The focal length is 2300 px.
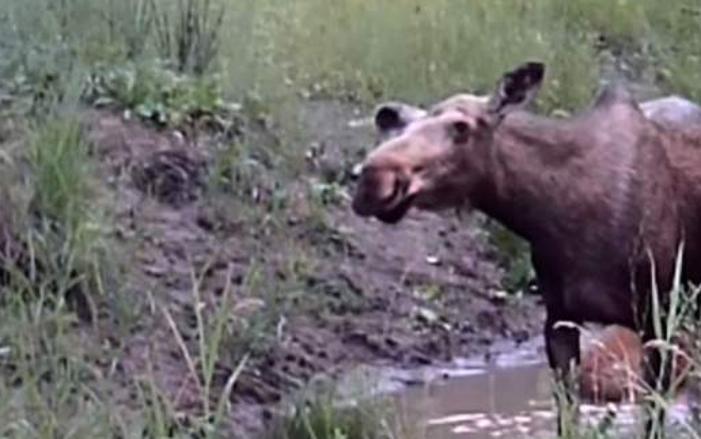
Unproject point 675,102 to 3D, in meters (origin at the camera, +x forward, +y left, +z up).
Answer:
(8.37, -1.19, 0.43)

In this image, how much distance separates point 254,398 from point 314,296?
1.11m

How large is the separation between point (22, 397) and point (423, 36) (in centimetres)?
602

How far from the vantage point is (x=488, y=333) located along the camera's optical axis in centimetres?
964

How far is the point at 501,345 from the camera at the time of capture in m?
9.54

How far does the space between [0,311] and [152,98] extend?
7.90ft

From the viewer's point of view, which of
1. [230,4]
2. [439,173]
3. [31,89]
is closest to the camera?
[439,173]

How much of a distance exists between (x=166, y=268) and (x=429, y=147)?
2.05 meters

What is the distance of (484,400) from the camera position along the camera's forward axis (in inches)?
335

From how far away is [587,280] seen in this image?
7.36m

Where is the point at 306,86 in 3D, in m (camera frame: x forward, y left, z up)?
(11.59, 0.22, 0.67)

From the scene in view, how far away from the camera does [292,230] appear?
973 cm

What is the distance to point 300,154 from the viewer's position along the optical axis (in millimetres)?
10331

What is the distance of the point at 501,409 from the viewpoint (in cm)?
829

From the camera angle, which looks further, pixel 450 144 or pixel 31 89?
pixel 31 89

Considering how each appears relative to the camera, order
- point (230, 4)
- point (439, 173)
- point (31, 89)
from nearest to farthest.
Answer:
point (439, 173) < point (31, 89) < point (230, 4)

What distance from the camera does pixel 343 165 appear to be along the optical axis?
411 inches

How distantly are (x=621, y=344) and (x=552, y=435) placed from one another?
1.16 ft

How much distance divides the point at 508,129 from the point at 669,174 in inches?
25.2

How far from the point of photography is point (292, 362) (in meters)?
8.73

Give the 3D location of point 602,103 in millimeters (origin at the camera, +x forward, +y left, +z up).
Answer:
(7713, -849, 389)

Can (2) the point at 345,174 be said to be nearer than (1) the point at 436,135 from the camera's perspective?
No

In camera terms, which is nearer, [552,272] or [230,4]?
[552,272]
